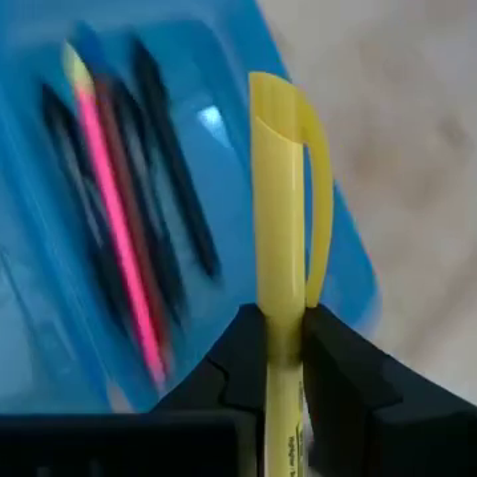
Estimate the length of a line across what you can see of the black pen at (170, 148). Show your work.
Real size ≈ 14.9 cm
Edges: (136, 38), (210, 275)
Apparent size = √((210 − 136)² + (275 − 38)²) = 248 px
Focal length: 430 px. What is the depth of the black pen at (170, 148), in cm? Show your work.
Distance from the camera = focal length × real size ÷ apparent size = 430 × 14.9 ÷ 248 = 25.8 cm
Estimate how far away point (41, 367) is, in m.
0.210
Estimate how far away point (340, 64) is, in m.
0.316
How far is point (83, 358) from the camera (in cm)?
21.6
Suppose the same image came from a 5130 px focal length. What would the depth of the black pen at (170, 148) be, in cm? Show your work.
Distance from the camera = focal length × real size ÷ apparent size = 5130 × 14.9 ÷ 248 = 308.2 cm
